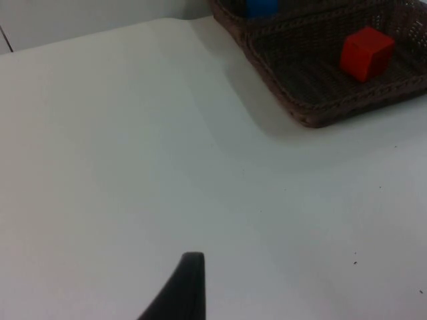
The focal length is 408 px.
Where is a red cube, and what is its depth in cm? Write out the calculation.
Pixel: (365, 53)
Edge pixels: (344, 43), (387, 65)
Span in the image = sqrt((387 - 344)^2 + (65 - 43)^2) = 48 px
Physical span: about 7.0 cm
Distance = focal length * physical span / span in the image = 408 * 7.0 / 48 = 59.5 cm
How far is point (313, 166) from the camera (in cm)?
50.9
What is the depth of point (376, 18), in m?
0.64
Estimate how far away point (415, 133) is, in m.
0.54
